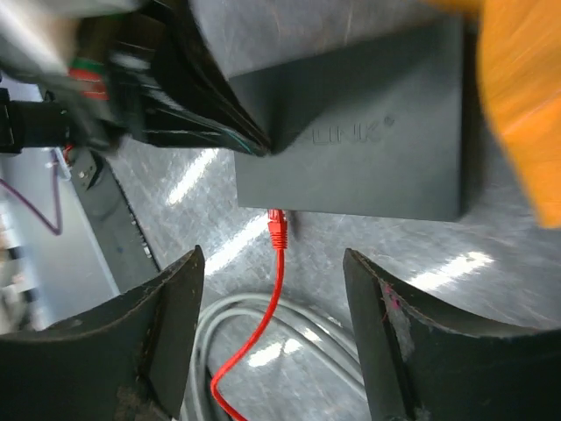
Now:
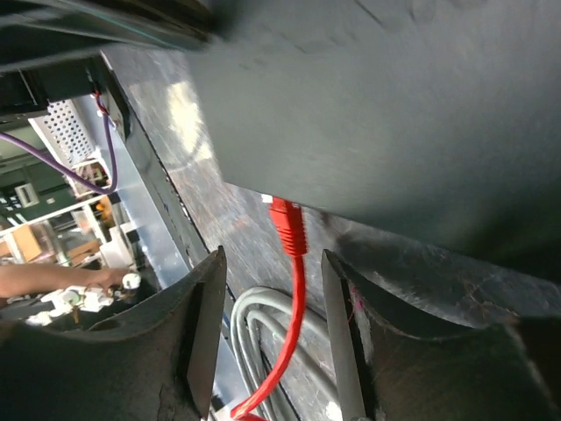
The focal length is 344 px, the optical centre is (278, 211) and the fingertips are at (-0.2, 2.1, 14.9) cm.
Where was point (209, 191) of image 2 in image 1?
[191, 227]
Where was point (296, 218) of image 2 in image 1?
[284, 226]
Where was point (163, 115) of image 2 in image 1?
[156, 169]
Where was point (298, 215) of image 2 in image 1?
[285, 225]
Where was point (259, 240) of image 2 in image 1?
[236, 258]
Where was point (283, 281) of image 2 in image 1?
[252, 285]
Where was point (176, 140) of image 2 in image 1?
[165, 189]
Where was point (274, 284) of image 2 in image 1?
[242, 290]
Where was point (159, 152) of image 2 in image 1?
[132, 200]
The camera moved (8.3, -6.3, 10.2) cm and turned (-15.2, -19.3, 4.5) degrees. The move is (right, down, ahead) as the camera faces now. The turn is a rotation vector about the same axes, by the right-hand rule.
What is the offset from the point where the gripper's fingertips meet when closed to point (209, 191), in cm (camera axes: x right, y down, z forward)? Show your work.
Same point in image 1: (191, 227)
Lens distortion: small
With the camera's turn undone = (191, 227) rotated by (15.2, 19.3, -4.5) degrees = (307, 137)
Shift in x = 307 - 209 = 98 px
Pixels from centre = 307 - 278 = 29 px
Depth = (focal length · move right - pixels from centre · move ahead) / shift = (344 · 8.3 - 29 · 10.2) / 98 = (2855.2 - 295.8) / 98 = 2559.4 / 98 = 26.1 cm
Right of the camera = (x - centre x) · depth / focal length = (209 - 278) · 26.1 / 344 = -5.2 cm
Down from the camera = (y - centre y) · depth / focal length = (191 - 211) · 26.1 / 344 = -1.5 cm
Offset = (right, down, depth) - fingertips = (-5.2, -1.5, 26.1) - (-0.2, 2.1, 14.9) = (-5.0, -3.6, 11.2) cm
Is that point where the fingertips would close? no
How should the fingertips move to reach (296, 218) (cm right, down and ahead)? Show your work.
Same point in image 1: (284, 226)
Lens distortion: small
With the camera's turn undone = (284, 226) rotated by (15.2, 19.3, -4.5) degrees = (405, 125)
Shift in x = 405 - 296 = 109 px
Pixels from centre = 405 - 278 = 127 px
Depth = (focal length · move right - pixels from centre · move ahead) / shift = (344 · 8.3 - 127 · 10.2) / 109 = (2855.2 - 1295.4) / 109 = 1559.8 / 109 = 14.3 cm
Right of the camera = (x - centre x) · depth / focal length = (296 - 278) · 14.3 / 344 = 0.7 cm
Down from the camera = (y - centre y) · depth / focal length = (218 - 211) · 14.3 / 344 = 0.3 cm
Offset = (right, down, depth) - fingertips = (0.7, 0.3, 14.3) - (-0.2, 2.1, 14.9) = (0.9, -1.8, -0.6) cm
Is that point where the fingertips would close? maybe
